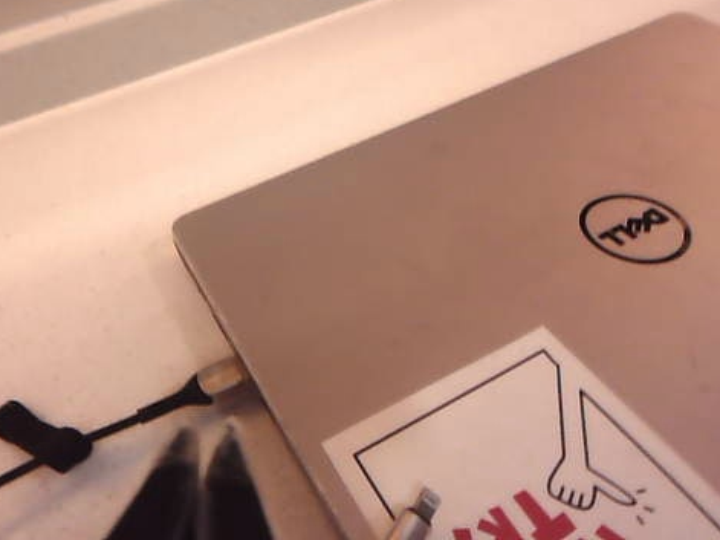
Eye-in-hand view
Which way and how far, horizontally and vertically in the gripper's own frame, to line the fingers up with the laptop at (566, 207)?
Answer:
13.1 centimetres to the right / 7.5 centimetres down
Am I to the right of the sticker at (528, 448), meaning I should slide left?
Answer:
nope
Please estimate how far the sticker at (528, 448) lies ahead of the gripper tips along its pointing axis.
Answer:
8.3 centimetres
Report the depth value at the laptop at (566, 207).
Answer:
29.3 centimetres
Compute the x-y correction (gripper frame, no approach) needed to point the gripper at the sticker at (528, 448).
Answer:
8.7 centimetres to the right / 9.8 centimetres down
